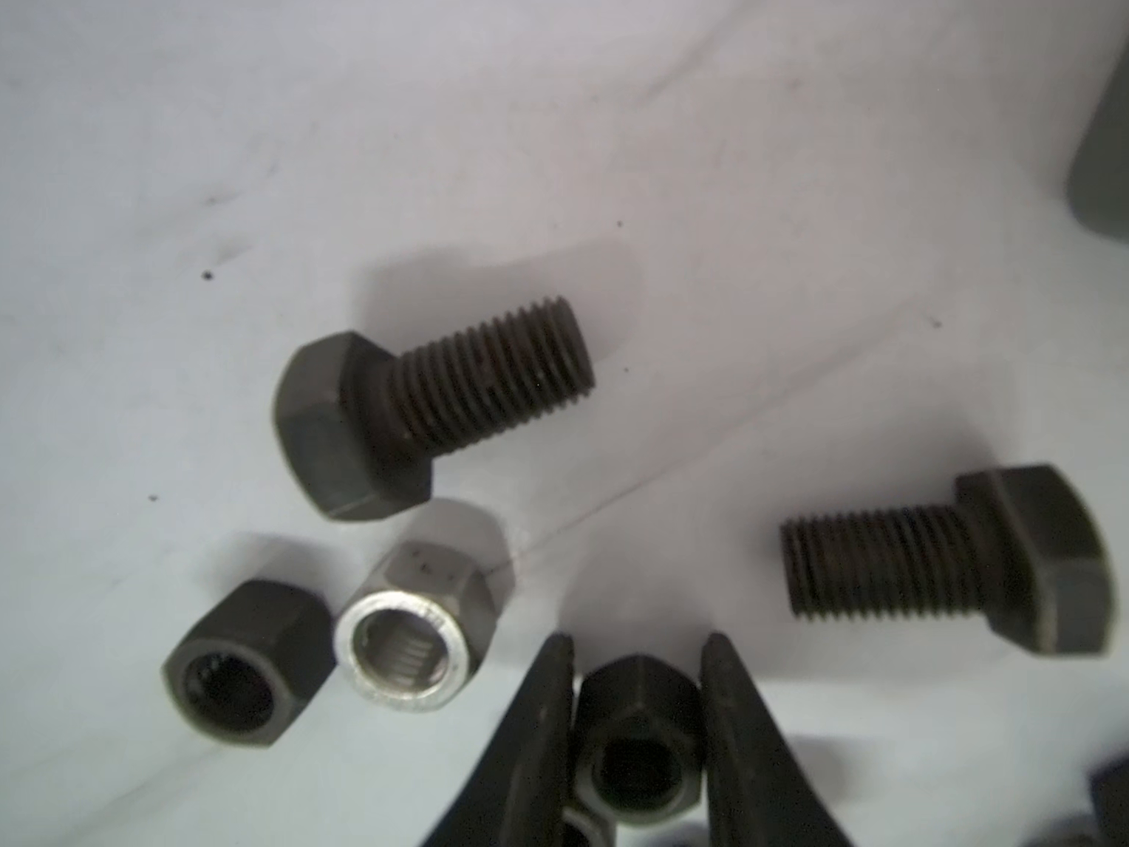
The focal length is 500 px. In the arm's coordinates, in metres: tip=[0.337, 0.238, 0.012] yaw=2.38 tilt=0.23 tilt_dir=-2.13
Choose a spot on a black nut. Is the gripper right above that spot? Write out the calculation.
Black nut: at (638, 752)
Where the gripper would land: (637, 671)
Error right in the picture ≈ 0.001 m
Error up in the picture ≈ -0.007 m
Picture right, in the arm's axes = (cos(yaw), sin(yaw)) = (cos(2.38), sin(2.38)) = (-0.724, 0.690)
Picture up, in the arm's axes = (-sin(yaw), cos(yaw)) = (-0.690, -0.724)
Move = error right × picture right + error up × picture up = 0.001 × (-0.724, 0.690) + (-0.007) × (-0.690, -0.724) = (0.004, 0.006) m
Goal = tip + move = (0.337, 0.238) + (0.004, 0.006) = (0.341, 0.244) m
Distance to move = √(0.004² + 0.006²) = 0.007 m
Lined up (within 0.02 m)? 0.007 < 0.02, so yes
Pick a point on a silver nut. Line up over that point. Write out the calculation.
Silver nut: at (417, 627)
Where the gripper would land: (637, 671)
Error right in the picture ≈ -0.039 m
Error up in the picture ≈ 0.011 m
Picture right, in the arm's axes = (cos(yaw), sin(yaw)) = (cos(2.38), sin(2.38)) = (-0.724, 0.690)
Picture up, in the arm's axes = (-sin(yaw), cos(yaw)) = (-0.690, -0.724)
Move = error right × picture right + error up × picture up = -0.039 × (-0.724, 0.690) + 0.011 × (-0.690, -0.724) = (0.021, -0.035) m
Goal = tip + move = (0.337, 0.238) + (0.021, -0.035) = (0.358, 0.203) m
Distance to move = √(0.021² + (-0.035)²) = 0.041 m
Lined up before moving (within 0.02 m)? 0.041 ≥ 0.02, so no
